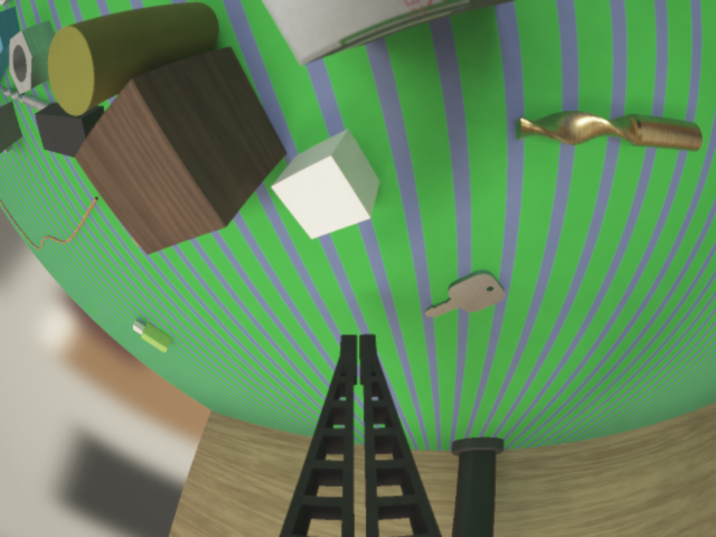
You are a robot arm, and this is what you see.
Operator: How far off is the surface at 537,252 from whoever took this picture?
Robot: Around 12.4 cm.
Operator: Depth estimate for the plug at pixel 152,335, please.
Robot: Around 28.5 cm.
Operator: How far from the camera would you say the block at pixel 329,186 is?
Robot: Around 9.2 cm.
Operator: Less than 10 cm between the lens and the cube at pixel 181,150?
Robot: Yes.
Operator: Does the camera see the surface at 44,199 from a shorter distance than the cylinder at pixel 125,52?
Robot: No.
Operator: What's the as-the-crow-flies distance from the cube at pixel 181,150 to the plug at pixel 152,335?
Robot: Around 31.5 cm.
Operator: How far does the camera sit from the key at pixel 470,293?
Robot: Around 14.8 cm.
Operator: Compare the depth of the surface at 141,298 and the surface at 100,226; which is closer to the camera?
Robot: The surface at 100,226.
